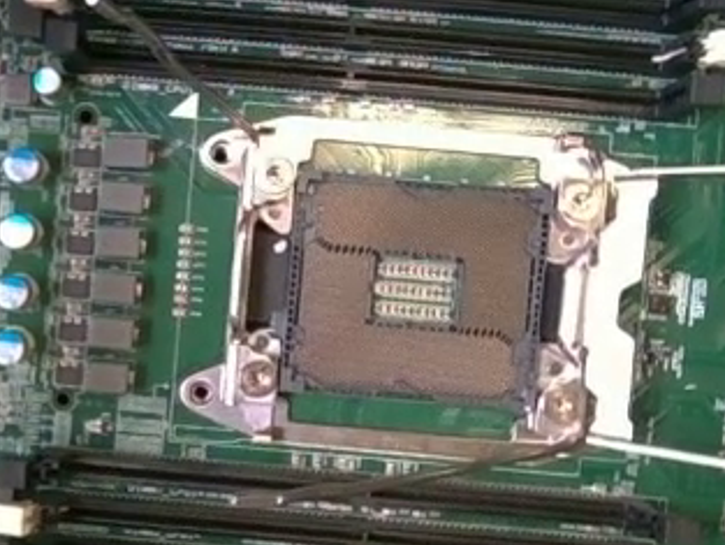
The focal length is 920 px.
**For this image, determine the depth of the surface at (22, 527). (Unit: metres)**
0.186

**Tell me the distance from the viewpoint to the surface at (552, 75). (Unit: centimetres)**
22.4

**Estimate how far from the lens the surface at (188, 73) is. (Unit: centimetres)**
21.1

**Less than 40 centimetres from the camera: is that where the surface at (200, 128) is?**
yep

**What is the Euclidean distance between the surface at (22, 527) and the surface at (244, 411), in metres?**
0.057

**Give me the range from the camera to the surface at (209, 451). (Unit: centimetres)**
21.1

